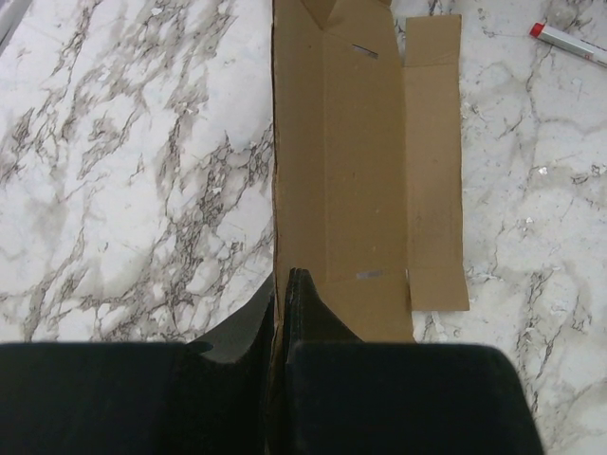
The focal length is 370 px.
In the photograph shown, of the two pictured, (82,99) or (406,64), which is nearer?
(406,64)

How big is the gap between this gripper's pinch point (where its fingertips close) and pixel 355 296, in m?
0.127

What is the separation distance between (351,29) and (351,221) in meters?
0.147

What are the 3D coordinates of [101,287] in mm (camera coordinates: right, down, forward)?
(-203, 55, 365)

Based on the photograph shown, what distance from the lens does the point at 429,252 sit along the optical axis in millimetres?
311

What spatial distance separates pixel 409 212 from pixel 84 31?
39.0 centimetres

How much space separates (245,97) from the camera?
359mm

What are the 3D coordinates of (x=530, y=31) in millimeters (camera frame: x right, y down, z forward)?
(195, -175, 320)

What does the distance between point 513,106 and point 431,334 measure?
8.26 inches

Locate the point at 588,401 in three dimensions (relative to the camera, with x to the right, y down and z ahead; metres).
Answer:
(0.224, 0.134, 0.293)

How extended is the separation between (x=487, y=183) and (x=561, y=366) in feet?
0.526

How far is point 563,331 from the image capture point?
11.79 inches

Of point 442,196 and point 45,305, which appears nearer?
point 442,196

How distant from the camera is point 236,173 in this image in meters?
0.354

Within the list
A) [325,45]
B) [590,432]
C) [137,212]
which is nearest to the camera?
[325,45]

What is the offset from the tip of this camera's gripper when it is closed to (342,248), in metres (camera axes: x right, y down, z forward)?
(0.032, -0.007, 0.112)

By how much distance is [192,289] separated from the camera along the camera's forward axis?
1.151 feet

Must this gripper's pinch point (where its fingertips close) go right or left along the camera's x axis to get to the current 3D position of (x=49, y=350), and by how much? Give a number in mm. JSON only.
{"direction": "left", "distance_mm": 17}

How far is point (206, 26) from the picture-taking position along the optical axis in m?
0.373

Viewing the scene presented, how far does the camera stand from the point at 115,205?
0.371 metres

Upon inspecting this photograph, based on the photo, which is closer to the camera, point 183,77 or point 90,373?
point 90,373

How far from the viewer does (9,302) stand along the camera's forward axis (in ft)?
1.246

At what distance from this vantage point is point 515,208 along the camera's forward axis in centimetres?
31.3

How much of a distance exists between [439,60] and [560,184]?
5.77 inches

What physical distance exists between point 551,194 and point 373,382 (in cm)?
34.5

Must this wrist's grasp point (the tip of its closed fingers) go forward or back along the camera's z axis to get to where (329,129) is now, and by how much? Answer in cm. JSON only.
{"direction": "forward", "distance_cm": 10.8}

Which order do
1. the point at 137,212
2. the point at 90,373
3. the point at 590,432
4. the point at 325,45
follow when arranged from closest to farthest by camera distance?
the point at 90,373 < the point at 325,45 < the point at 590,432 < the point at 137,212
